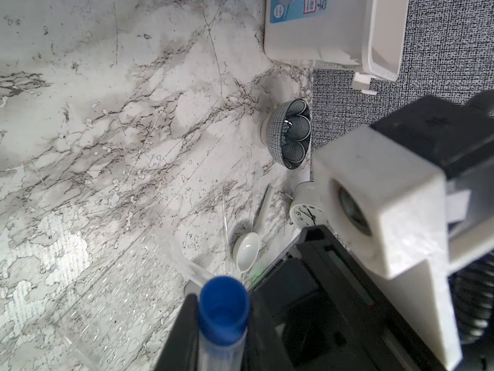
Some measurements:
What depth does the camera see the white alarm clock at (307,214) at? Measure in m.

0.593

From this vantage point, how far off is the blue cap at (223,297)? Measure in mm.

87

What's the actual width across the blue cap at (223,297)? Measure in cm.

1.5

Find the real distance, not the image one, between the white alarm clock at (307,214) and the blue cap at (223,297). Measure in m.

0.545

